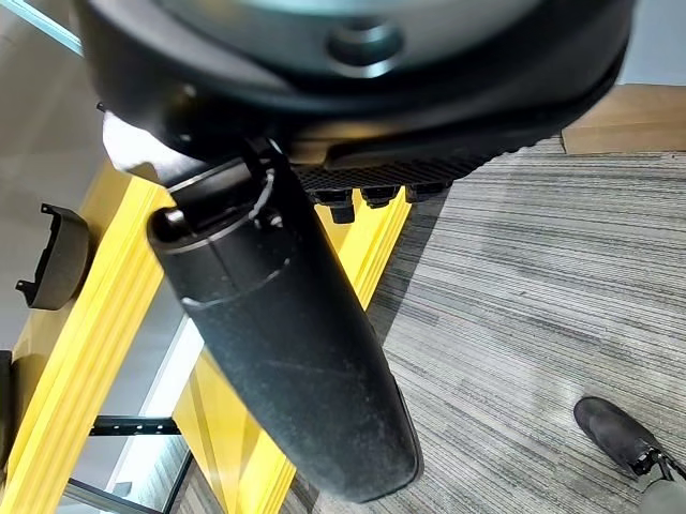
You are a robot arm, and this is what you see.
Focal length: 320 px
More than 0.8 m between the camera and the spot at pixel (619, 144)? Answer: no
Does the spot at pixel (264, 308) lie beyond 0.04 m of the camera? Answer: yes
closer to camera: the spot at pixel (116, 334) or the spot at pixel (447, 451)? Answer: the spot at pixel (116, 334)
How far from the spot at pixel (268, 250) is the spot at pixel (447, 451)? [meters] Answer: 0.712 m
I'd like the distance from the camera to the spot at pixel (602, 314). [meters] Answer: 0.550 m
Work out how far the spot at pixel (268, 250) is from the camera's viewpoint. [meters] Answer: 0.064 m
